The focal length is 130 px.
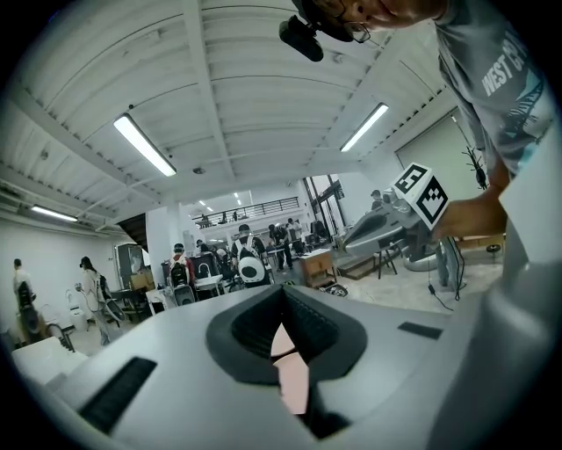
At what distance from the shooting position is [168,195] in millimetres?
2456

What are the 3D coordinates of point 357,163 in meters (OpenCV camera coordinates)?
(2.439, -1.839, 3.629)

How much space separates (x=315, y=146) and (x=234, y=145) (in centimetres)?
161.0

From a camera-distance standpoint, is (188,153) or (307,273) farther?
(307,273)

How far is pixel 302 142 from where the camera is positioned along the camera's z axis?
2.284 metres

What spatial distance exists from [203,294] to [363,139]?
5014 millimetres

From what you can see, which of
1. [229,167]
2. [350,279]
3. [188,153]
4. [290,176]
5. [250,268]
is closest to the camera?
[250,268]

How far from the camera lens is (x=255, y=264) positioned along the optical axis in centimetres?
148.7

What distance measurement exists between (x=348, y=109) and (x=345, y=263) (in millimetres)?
3231

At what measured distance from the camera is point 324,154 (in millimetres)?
2843

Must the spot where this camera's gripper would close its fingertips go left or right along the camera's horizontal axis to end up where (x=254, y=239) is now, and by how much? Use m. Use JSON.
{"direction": "left", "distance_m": 0.390}

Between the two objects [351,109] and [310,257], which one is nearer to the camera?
[351,109]

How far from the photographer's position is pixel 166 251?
2470 mm

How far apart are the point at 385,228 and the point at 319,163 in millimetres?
3582

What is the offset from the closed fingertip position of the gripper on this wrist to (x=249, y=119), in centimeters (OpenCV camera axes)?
(-41.9, -143.1, 138.9)

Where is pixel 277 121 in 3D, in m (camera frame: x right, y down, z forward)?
(-0.036, -1.451, 1.660)

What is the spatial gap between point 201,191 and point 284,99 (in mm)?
2382

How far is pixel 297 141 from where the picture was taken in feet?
7.288

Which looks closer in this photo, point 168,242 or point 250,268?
point 250,268

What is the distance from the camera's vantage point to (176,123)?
3.712 ft

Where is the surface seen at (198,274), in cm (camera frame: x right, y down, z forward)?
(-171.3, 112.4, 241.7)

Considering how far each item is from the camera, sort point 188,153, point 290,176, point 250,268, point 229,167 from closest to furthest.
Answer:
point 250,268 < point 188,153 < point 229,167 < point 290,176

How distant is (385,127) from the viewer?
6.663 ft

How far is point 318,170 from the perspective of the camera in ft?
10.767

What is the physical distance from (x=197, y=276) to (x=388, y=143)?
18.059 ft

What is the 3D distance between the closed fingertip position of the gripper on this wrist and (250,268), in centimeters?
149.0

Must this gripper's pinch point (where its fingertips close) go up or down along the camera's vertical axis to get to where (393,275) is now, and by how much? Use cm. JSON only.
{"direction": "down", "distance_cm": 94.7}
